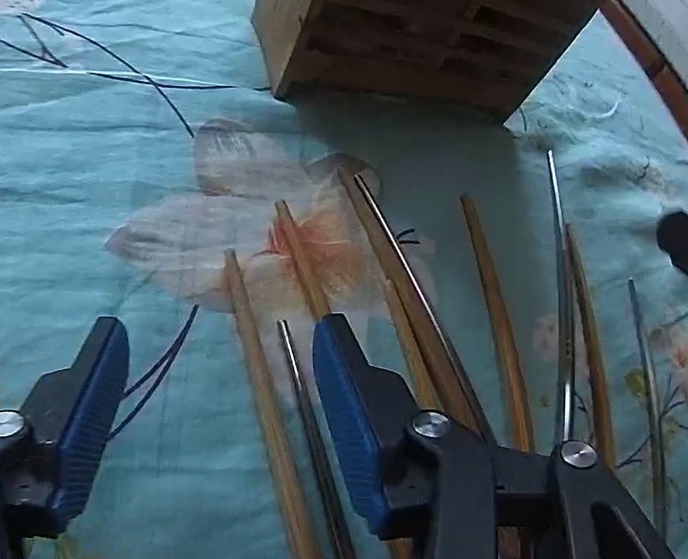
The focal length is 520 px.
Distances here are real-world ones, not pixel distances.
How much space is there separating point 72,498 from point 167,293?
8.3 centimetres

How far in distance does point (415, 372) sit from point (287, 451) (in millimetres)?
52

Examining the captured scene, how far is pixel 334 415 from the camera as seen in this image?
109 millimetres

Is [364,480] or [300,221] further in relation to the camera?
[300,221]

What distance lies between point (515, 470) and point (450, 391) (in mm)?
89

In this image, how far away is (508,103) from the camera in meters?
0.256

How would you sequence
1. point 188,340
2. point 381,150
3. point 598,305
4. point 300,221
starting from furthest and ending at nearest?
1. point 598,305
2. point 381,150
3. point 300,221
4. point 188,340

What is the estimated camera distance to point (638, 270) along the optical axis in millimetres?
269

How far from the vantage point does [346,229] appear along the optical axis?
0.188m

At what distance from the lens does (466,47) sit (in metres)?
0.209

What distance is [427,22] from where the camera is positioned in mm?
190

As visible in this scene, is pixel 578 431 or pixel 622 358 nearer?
pixel 578 431

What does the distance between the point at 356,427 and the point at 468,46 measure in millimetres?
181

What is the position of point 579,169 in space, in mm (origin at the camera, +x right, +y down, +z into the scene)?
(145, -59, 285)

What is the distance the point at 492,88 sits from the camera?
242 millimetres

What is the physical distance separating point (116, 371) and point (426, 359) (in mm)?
107

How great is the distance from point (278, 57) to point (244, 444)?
0.150 metres

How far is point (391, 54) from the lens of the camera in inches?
7.92

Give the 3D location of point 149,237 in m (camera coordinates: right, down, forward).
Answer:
(-0.060, -0.012, 0.152)

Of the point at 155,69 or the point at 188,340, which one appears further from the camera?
the point at 155,69

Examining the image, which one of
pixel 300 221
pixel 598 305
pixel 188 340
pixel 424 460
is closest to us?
pixel 424 460

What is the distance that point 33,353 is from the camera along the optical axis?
0.398 feet

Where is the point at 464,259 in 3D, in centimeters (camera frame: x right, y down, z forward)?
(4.9, -0.7, 20.7)
